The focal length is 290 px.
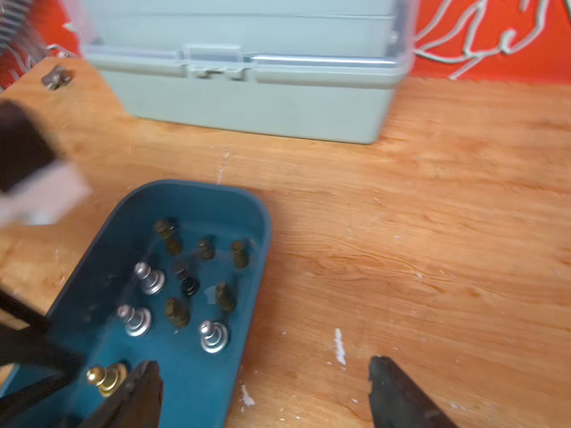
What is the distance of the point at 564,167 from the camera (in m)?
0.362

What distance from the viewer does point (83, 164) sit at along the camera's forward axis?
0.417m

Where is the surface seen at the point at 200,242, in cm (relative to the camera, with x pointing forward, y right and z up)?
(30.1, -9.2, -2.9)

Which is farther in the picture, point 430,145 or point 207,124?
point 207,124

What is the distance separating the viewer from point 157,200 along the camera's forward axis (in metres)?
0.309

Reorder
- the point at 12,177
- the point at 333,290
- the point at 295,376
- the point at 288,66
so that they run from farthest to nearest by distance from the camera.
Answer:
the point at 288,66, the point at 333,290, the point at 295,376, the point at 12,177

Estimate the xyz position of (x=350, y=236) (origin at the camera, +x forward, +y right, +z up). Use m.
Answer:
(0.325, 0.070, -0.023)

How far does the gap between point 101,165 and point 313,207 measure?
1.063ft

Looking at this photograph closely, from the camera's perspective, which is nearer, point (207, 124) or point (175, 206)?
point (175, 206)

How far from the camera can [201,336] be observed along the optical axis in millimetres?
262

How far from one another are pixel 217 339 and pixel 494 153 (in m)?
0.388

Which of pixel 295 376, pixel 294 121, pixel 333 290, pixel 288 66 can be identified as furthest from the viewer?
pixel 294 121

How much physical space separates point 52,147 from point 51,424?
22.4cm

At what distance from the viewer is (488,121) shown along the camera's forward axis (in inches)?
16.25

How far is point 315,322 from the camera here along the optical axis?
0.901 ft

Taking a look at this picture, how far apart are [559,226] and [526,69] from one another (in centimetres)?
26.8

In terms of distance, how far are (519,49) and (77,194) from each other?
0.584 m

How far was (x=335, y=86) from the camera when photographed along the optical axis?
323 mm

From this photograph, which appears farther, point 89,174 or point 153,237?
point 89,174

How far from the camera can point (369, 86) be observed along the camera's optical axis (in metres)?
0.315

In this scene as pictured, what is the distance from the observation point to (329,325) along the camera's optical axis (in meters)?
0.273

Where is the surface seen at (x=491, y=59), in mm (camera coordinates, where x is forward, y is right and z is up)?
(462, 314, 221)

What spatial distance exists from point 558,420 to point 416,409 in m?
0.250
